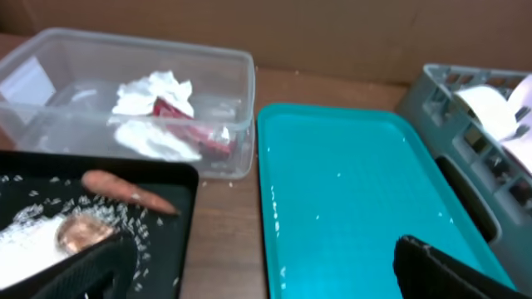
Relative to the gripper, the carrot @ 102,183 is on the left.
Along where the gripper points, the separation between its tips and the black tray @ 51,173 is 222 mm.
Depth-wise, along the approach, the teal tray @ 357,191 lies in front of the fingers by 268 mm.
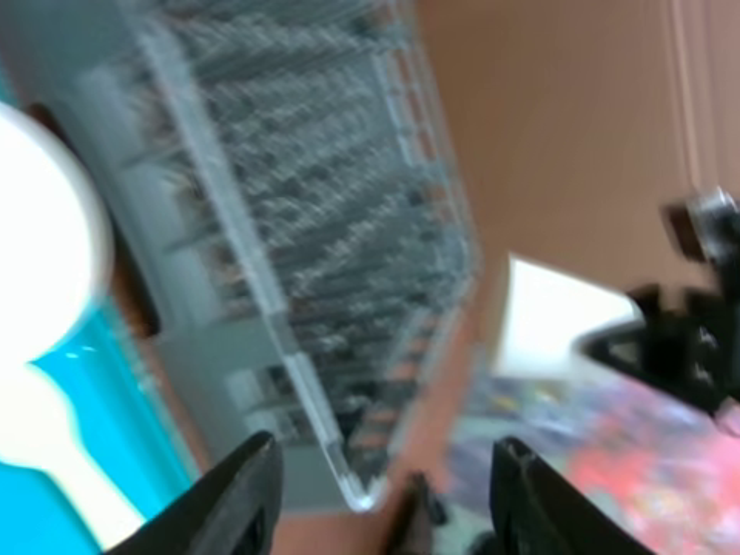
Relative to the gripper, the spoon @ 22,413 is on the left.
Along where the gripper points, the separation between its tips and the spoon @ 22,413 is 118 mm.
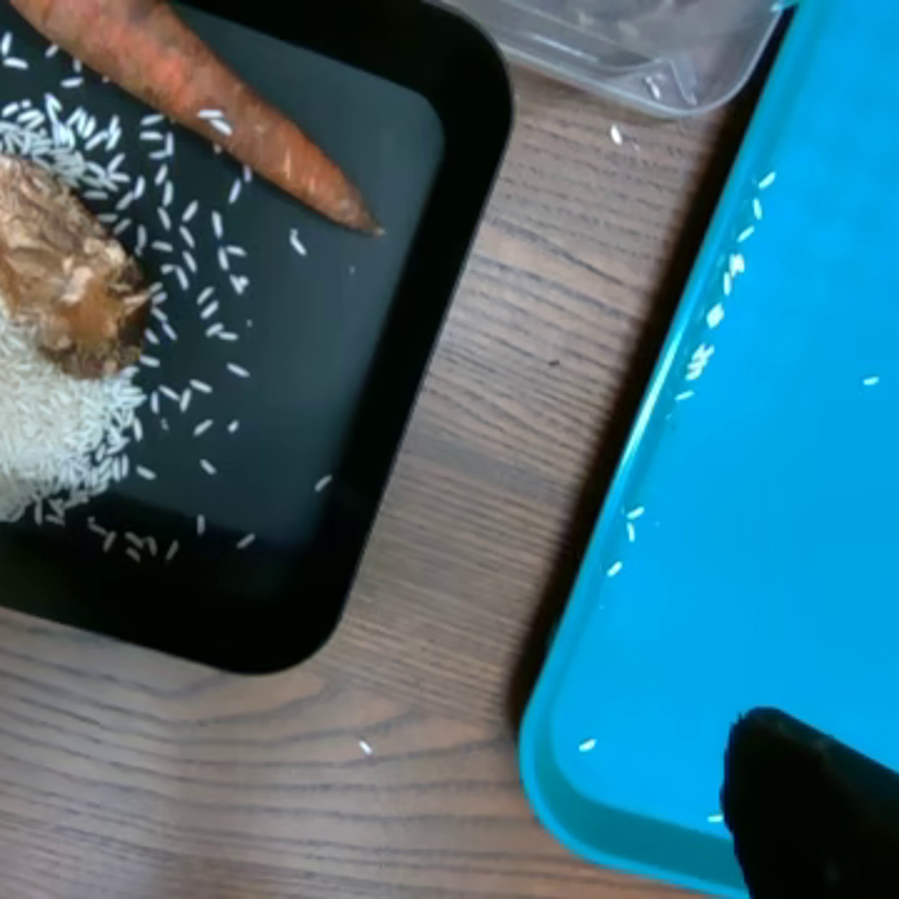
Relative to the gripper, the carrot @ 131,38 is on the left.
Along where the gripper points, the separation between its tips and the teal tray @ 857,563 is 165 mm.
